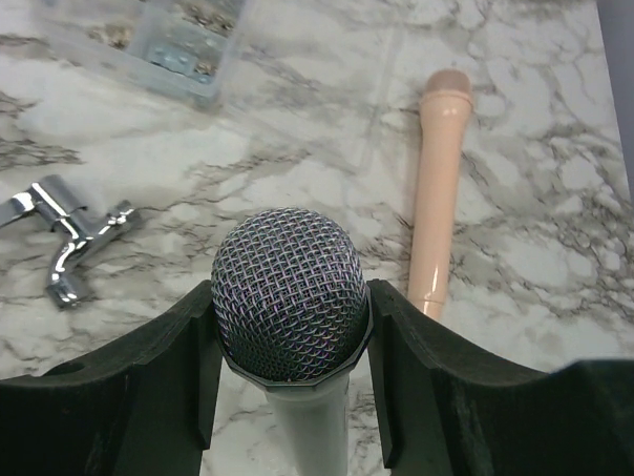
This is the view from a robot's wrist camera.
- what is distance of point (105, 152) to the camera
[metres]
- 0.311 m
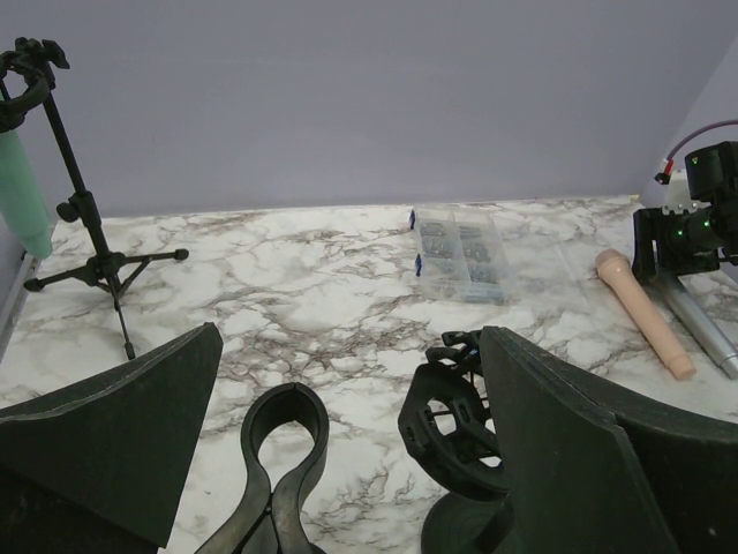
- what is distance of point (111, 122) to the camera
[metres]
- 0.627 m
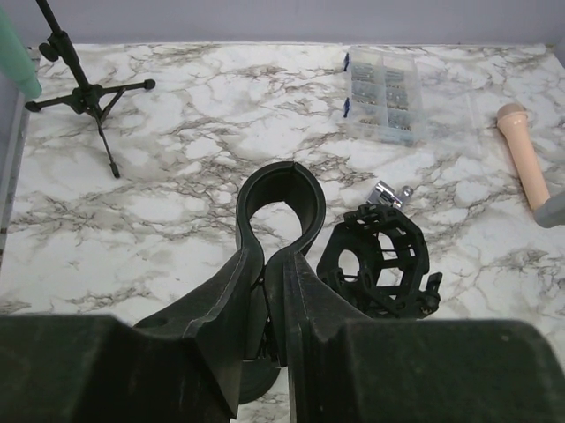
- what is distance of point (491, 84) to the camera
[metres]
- 0.737 m
